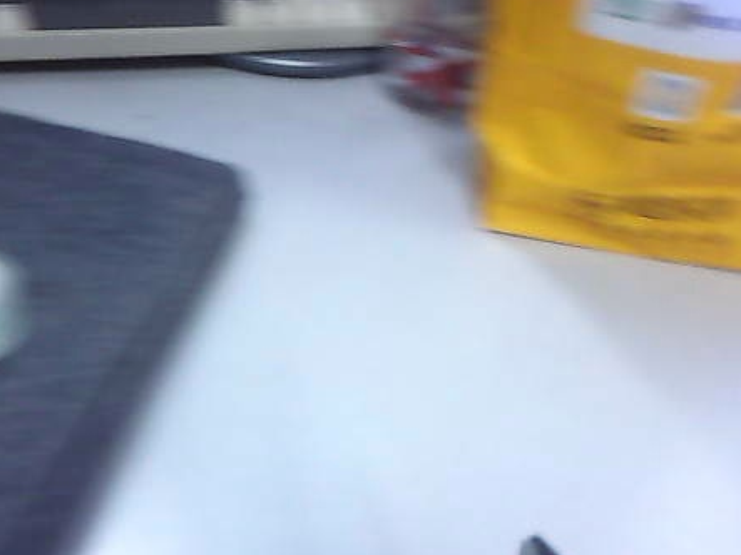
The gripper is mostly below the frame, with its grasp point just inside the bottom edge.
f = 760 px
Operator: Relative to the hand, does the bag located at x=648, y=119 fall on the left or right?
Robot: right
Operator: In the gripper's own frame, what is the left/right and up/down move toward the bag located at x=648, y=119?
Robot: 15.0 centimeters right, 2.8 centimeters down
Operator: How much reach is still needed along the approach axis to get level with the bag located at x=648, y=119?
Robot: 23.6 centimeters
